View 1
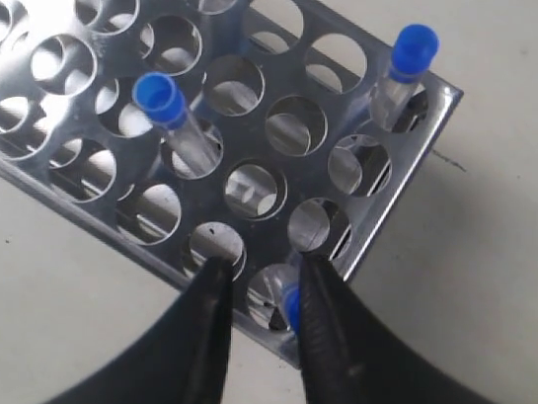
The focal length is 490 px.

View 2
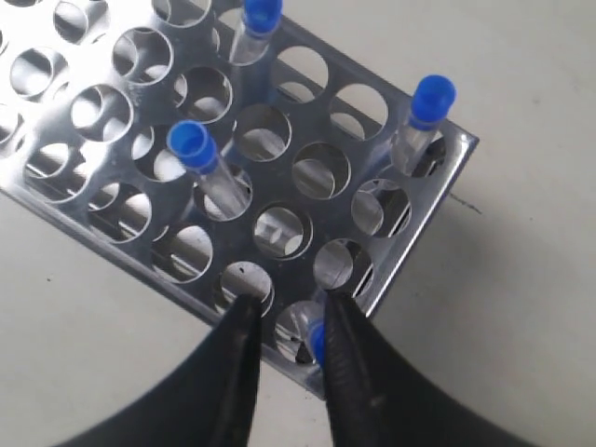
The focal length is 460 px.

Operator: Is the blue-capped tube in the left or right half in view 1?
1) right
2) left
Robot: 1
